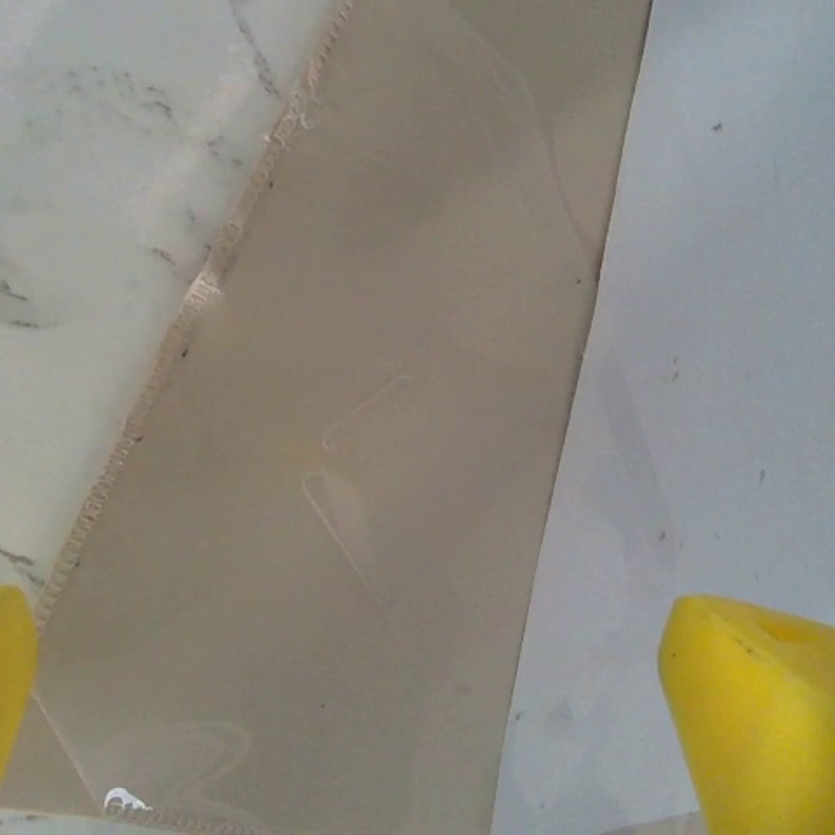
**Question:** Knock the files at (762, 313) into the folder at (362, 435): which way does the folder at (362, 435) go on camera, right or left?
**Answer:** Left.

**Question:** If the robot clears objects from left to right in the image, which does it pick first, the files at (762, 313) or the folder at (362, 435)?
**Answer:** The folder.

